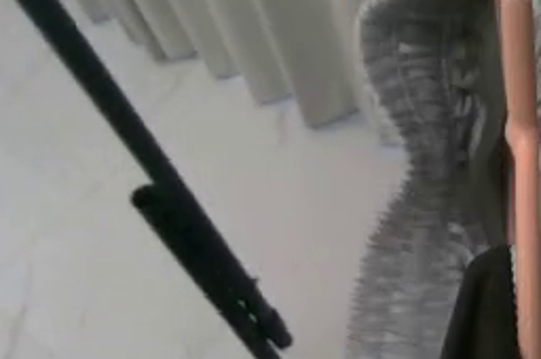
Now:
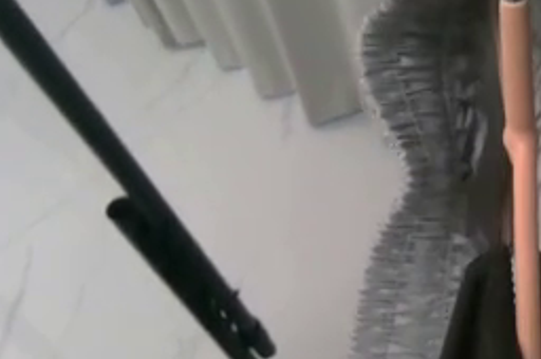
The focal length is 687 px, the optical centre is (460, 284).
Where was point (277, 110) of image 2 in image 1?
[274, 115]
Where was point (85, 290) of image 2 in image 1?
[89, 301]
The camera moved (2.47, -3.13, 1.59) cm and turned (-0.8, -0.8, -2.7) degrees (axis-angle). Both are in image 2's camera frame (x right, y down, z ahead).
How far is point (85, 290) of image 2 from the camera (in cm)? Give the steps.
In image 1: (89, 301)
Lens distortion: small
Corrected for the turn = (89, 301) rotated by (0.8, 0.8, 2.7) degrees = (101, 274)
Parallax in x = 101 - 85 = 16 px
Pixels from centre = 101 - 460 = -359 px
Depth = (focal length * move right - pixels from centre * move ahead) / parallax = (687 * 2.47 - (-359) * 1.59) / 16 = (1696.89 - (-570.81)) / 16 = 2267.7 / 16 = 141.7 cm
